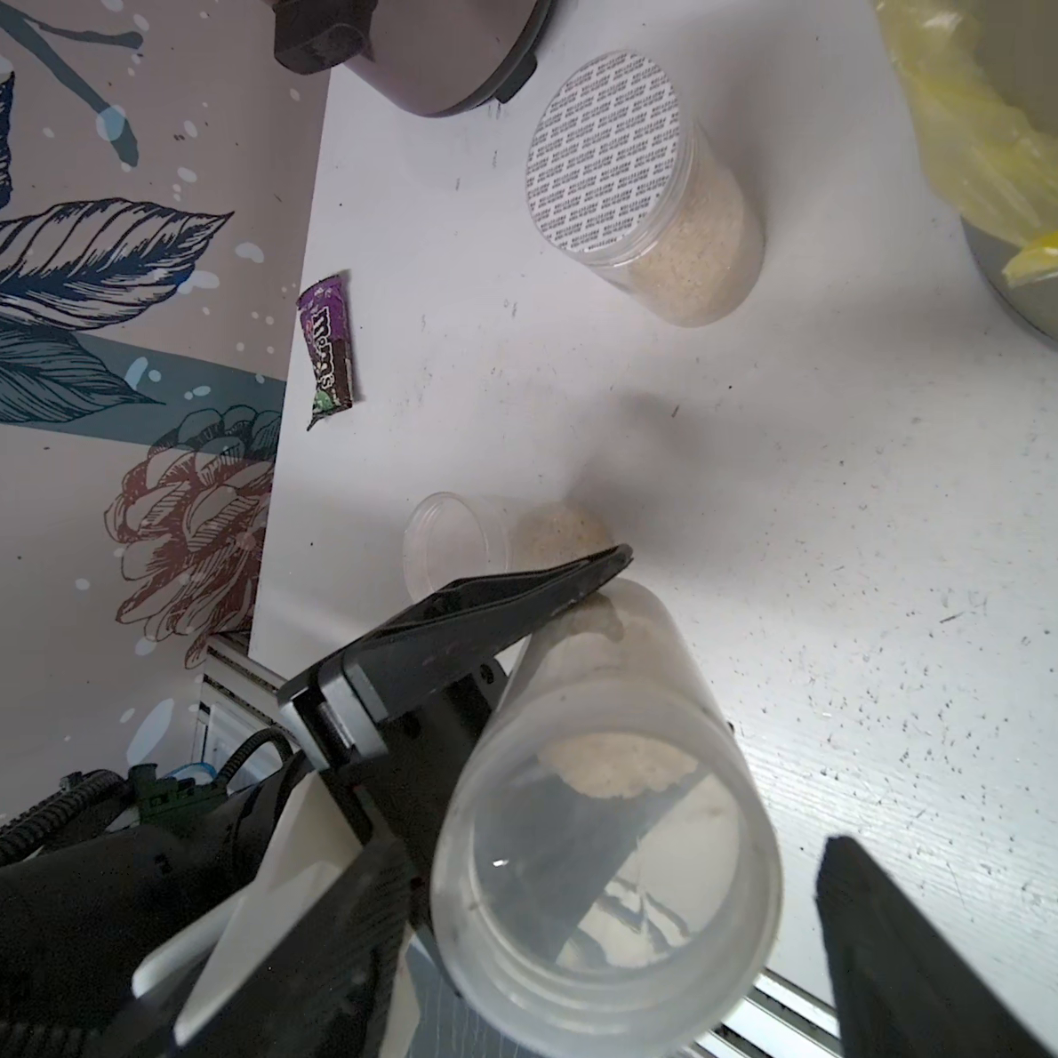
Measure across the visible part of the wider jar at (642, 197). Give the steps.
True span ≈ 8.0 cm
Edges: (563, 251), (712, 151)
Apparent span = √((712 − 563)² + (251 − 151)²) = 179 px
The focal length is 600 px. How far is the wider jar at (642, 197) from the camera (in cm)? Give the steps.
Depth = focal length × true span ÷ apparent span = 600 × 8.0 ÷ 179 = 26.8 cm
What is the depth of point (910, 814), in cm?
30.8
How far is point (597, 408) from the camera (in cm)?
41.2
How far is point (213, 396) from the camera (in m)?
0.617
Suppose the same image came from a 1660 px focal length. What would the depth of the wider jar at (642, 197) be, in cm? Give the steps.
Depth = focal length × true span ÷ apparent span = 1660 × 8.0 ÷ 179 = 74.2 cm
